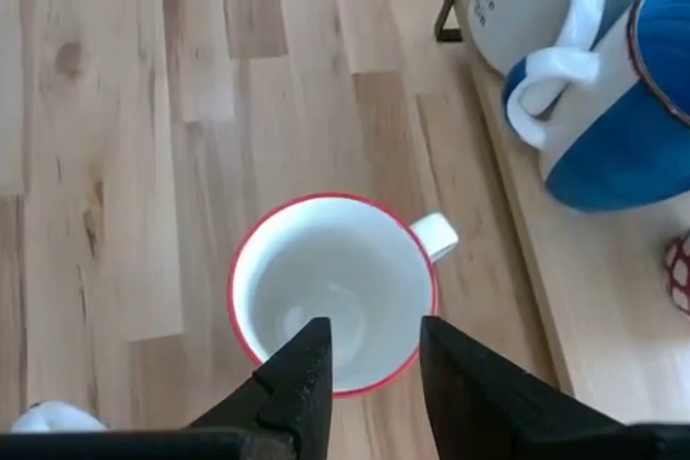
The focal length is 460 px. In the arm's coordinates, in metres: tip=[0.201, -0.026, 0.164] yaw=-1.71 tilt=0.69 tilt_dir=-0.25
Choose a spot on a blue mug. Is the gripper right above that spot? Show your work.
Blue mug: at (665, 120)
Where the gripper would land: (326, 385)
Gap right in the picture ~ 0.124 m
Gap up in the picture ~ 0.094 m
Picture right, in the arm's axes = (cos(yaw), sin(yaw)) = (cos(-1.71), sin(-1.71)) = (-0.139, -0.990)
Picture up, in the arm's axes = (-sin(yaw), cos(yaw)) = (0.990, -0.139)
Move = gap right * picture right + gap up * picture up = 0.124 * (-0.139, -0.990) + 0.094 * (0.990, -0.139) = (0.076, -0.136) m
New position = tip + move = (0.201, -0.026) + (0.076, -0.136) = (0.277, -0.162) m
Length of the move = sqrt(0.076**2 + (-0.136)**2) = 0.156 m
Lined up (within 0.02 m)? 0.156 >= 0.02, so no
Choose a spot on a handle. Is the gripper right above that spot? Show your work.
Handle: at (433, 229)
Where the gripper would land: (326, 385)
Gap right in the picture ~ 0.042 m
Gap up in the picture ~ 0.062 m
Picture right, in the arm's axes = (cos(yaw), sin(yaw)) = (cos(-1.71), sin(-1.71)) = (-0.139, -0.990)
Picture up, in the arm's axes = (-sin(yaw), cos(yaw)) = (0.990, -0.139)
Move = gap right * picture right + gap up * picture up = 0.042 * (-0.139, -0.990) + 0.062 * (0.990, -0.139) = (0.056, -0.050) m
New position = tip + move = (0.201, -0.026) + (0.056, -0.050) = (0.257, -0.076) m
Length of the move = sqrt(0.056**2 + (-0.050)**2) = 0.075 m
Lined up (within 0.02 m)? 0.075 >= 0.02, so no
